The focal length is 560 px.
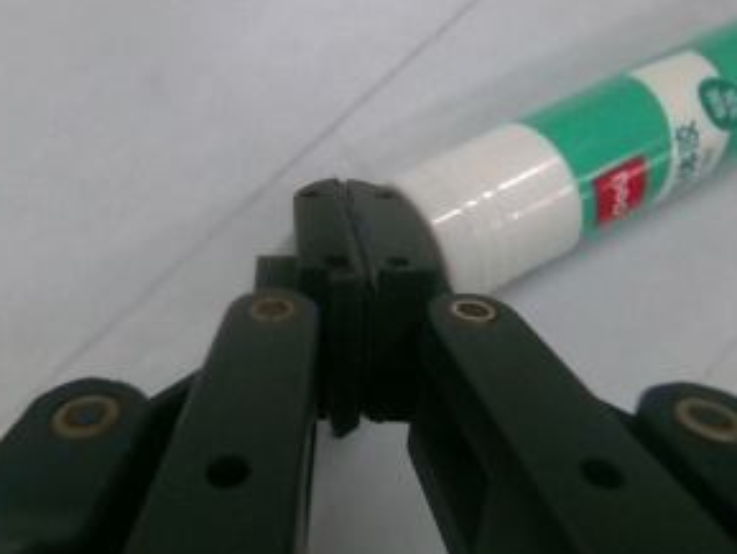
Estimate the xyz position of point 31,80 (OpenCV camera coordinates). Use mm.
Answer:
(-63, -37, 97)

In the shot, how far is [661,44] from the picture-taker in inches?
5.05

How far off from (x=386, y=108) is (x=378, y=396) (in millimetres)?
59

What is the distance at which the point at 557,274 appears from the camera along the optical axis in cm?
11.9

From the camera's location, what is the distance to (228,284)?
10.3cm

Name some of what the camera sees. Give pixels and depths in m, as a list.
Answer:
- cylindrical green-and-white glue stick (643,154): 0.111 m

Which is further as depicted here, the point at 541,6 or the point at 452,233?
the point at 541,6

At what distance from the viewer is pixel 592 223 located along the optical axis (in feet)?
0.368

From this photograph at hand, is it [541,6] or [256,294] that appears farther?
[541,6]

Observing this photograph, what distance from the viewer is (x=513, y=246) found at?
4.18 inches

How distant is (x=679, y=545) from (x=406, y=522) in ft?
0.220

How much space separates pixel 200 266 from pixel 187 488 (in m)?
0.059

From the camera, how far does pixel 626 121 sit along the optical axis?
11.1 centimetres

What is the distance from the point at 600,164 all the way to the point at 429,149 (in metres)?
0.032

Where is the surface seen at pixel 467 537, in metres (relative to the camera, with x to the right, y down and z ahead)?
(0.012, 0.033, 0.072)

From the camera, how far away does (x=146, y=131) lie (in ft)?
0.333

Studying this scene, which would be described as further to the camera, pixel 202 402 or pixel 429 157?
pixel 429 157

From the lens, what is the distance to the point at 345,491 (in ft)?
0.349
